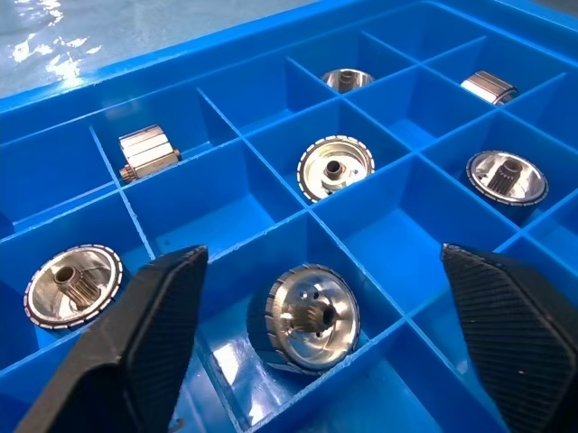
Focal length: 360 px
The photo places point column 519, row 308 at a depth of 7.0 centimetres.
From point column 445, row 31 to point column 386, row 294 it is 19.1 centimetres.
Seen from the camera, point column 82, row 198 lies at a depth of 18.2 centimetres.
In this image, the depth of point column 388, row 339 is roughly 11.6 centimetres.
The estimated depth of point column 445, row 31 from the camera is 22.4 centimetres.
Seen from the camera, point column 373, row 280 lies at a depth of 12.2 centimetres.
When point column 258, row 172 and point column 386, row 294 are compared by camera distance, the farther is point column 258, row 172.
